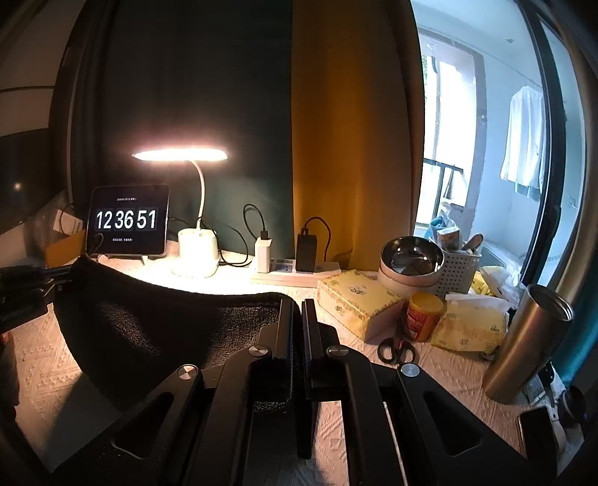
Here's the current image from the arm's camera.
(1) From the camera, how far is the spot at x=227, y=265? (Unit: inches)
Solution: 20.1 in
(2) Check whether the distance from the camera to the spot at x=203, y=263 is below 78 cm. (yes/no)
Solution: yes
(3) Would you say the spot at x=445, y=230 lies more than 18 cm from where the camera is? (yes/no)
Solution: yes
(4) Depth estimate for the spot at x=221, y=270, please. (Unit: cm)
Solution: 48.6 cm
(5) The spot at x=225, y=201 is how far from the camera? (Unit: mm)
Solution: 491 mm
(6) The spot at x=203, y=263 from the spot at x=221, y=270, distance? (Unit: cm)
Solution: 4.2 cm
